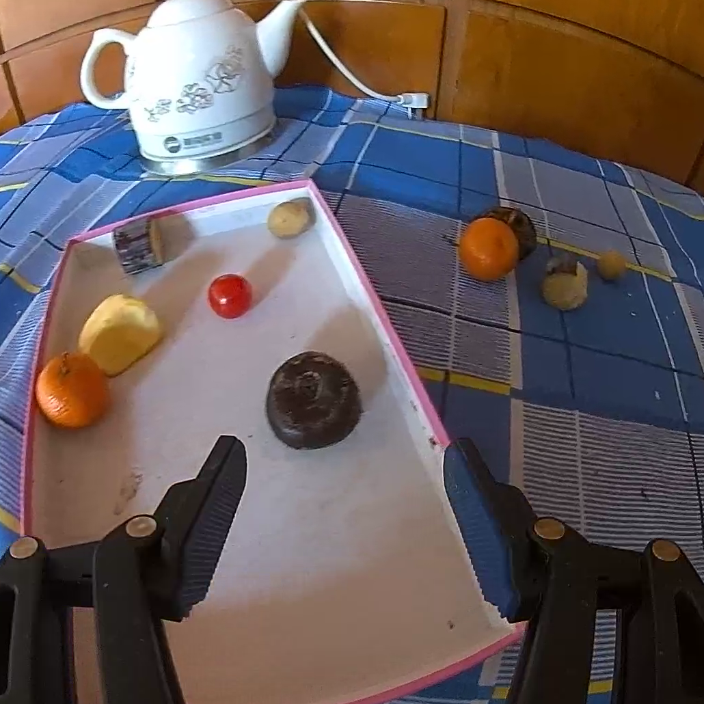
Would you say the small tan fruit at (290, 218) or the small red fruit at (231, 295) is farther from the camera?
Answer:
Probably the small tan fruit.
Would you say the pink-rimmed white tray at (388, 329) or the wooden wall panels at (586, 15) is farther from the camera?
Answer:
Probably the wooden wall panels.
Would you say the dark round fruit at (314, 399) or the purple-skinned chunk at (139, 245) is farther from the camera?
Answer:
Probably the purple-skinned chunk.
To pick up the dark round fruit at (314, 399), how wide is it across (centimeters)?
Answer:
Best guess: 4.2 cm.
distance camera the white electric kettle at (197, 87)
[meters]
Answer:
The depth is 0.304 m.
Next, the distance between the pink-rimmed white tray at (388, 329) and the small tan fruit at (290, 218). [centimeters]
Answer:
Around 11.9 cm, point to point.
